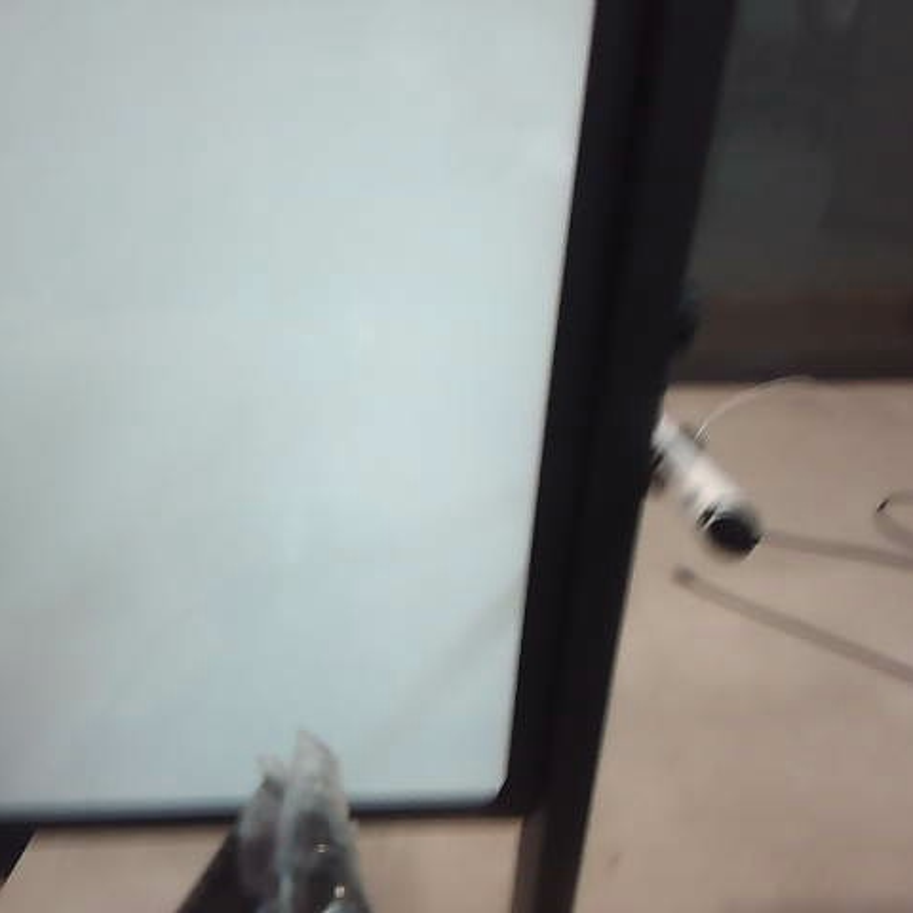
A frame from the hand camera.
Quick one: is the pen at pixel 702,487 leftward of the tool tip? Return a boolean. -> False
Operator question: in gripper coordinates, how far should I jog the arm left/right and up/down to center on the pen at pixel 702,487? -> Right 0.111 m and down 0.071 m
